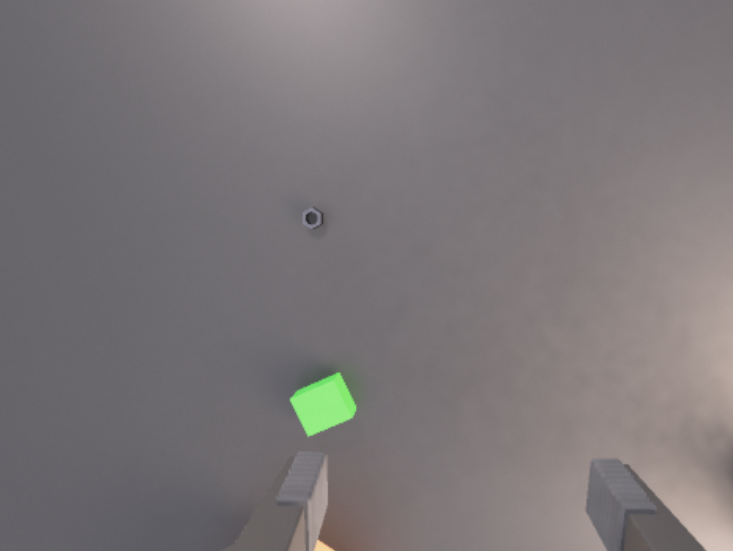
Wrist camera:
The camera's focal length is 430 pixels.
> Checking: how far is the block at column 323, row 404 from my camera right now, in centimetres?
Roughly 30.5 cm.
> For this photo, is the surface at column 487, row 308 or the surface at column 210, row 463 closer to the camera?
The surface at column 487, row 308, by the look of it.
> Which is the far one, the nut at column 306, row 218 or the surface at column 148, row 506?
The surface at column 148, row 506 sits farther back.
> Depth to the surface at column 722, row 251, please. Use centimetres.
Roughly 26.0 cm.
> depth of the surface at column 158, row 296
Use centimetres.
Estimated at 33.7 cm.
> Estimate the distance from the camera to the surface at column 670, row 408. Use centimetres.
It's roughly 27.7 cm from the lens.
